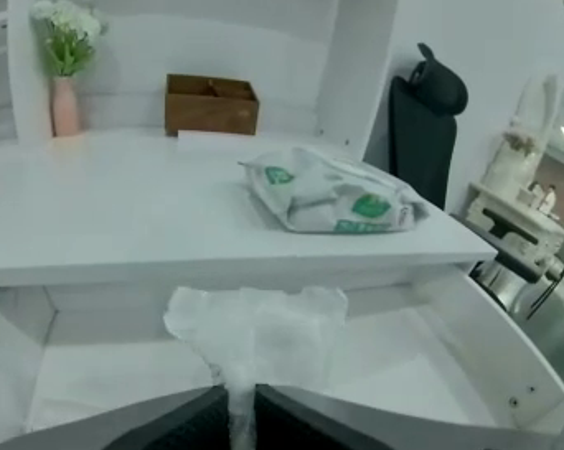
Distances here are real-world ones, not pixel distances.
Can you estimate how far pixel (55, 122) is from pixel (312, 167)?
0.560 metres.
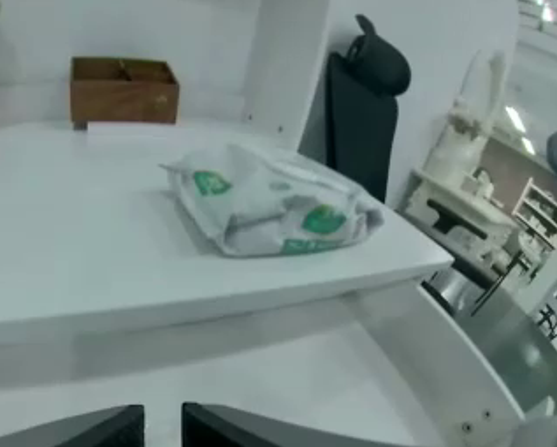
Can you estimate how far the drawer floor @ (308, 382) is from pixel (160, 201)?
0.231 metres.
